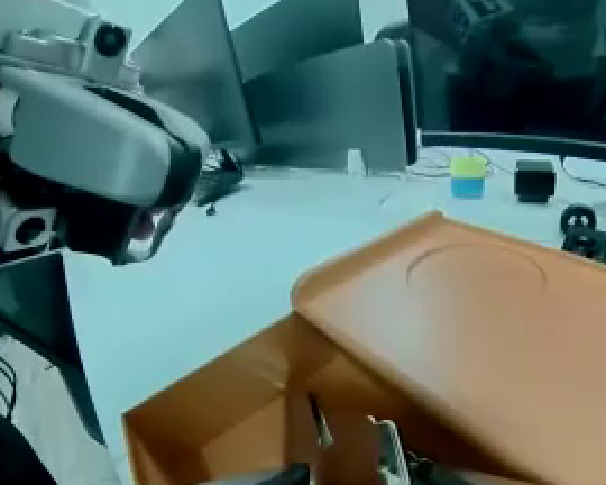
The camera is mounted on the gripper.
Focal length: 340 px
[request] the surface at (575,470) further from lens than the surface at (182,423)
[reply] No
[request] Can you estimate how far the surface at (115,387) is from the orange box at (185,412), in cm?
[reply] 14.8
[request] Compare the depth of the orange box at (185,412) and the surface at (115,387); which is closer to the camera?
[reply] orange box at (185,412)
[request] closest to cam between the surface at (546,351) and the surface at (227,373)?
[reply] surface at (546,351)
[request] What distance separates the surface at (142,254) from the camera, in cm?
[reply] 20.1
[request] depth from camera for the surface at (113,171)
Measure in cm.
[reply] 12.0
